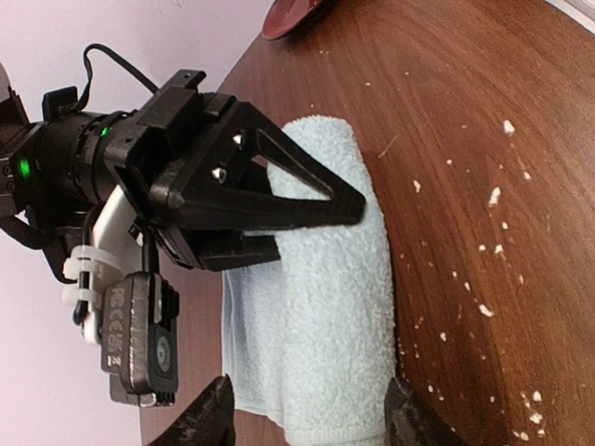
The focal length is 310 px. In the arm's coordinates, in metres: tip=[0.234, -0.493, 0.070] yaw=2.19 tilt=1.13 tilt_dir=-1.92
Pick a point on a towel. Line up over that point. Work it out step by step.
Towel: pixel (309, 316)
Spot straight below the gripper: (349, 390)
Offset right in the picture ≈ -0.011 m
Offset up in the picture ≈ 0.029 m
Picture right, in the arm's axes = (cos(yaw), sin(yaw)) = (cos(2.19), sin(2.19)) = (-0.580, 0.814)
Picture up, in the arm's axes = (-sin(yaw), cos(yaw)) = (-0.814, -0.580)
Move = offset right * picture right + offset up * picture up = -0.011 * (-0.580, 0.814) + 0.029 * (-0.814, -0.580) = (-0.017, -0.026) m
Goal = tip + move = (0.234, -0.493) + (-0.017, -0.026) = (0.217, -0.519) m
Distance to move = sqrt((-0.017)^2 + (-0.026)^2) = 0.031 m
Lined up before the move (within 0.02 m)? 0.031 >= 0.02, so no
